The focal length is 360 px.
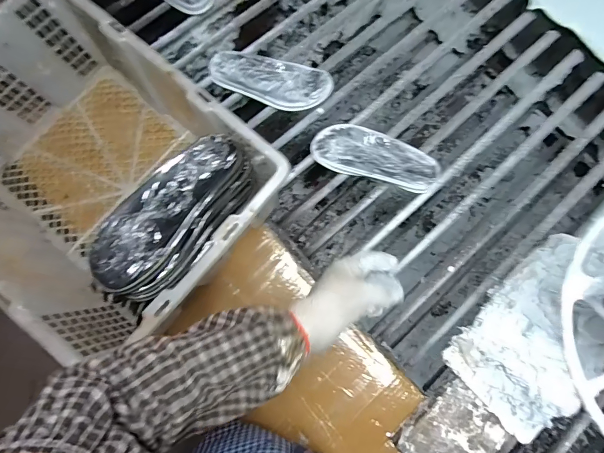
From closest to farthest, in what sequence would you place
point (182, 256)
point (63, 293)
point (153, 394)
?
point (153, 394) < point (182, 256) < point (63, 293)

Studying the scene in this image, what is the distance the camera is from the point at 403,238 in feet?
3.355

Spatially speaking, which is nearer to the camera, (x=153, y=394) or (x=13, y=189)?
(x=153, y=394)

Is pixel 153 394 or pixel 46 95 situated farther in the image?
pixel 46 95

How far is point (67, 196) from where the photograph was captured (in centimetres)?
64.5

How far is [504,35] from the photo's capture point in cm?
76.5

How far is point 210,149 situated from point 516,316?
49.3cm

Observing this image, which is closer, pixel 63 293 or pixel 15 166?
pixel 63 293

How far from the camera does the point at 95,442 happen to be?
0.265 metres

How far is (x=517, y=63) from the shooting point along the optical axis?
2.504ft

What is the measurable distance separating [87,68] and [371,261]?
0.619 meters

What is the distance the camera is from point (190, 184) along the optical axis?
47.0 cm

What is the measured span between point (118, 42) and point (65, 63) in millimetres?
207

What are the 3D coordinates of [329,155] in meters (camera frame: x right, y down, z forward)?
(0.053, -0.133, 0.675)

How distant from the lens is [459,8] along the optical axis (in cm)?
106.4

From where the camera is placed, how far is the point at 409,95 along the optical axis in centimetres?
117.9

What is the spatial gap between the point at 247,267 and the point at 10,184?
44.2 centimetres

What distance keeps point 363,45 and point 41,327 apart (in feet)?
3.774

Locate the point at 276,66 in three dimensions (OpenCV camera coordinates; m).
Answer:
(-0.047, -0.312, 0.711)

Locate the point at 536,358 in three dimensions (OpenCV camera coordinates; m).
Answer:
(0.325, 0.183, 0.477)

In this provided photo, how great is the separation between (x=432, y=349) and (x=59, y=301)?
571 millimetres

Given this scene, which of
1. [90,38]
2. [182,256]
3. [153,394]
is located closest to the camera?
[153,394]

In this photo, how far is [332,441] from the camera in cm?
53.5
